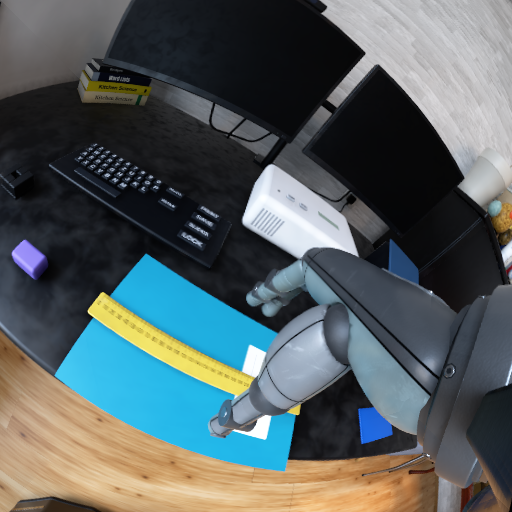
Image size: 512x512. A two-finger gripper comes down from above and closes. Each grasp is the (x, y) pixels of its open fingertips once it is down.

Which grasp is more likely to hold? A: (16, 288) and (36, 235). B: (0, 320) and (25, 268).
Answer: A

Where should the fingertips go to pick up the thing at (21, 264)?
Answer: [[18, 277], [42, 249]]

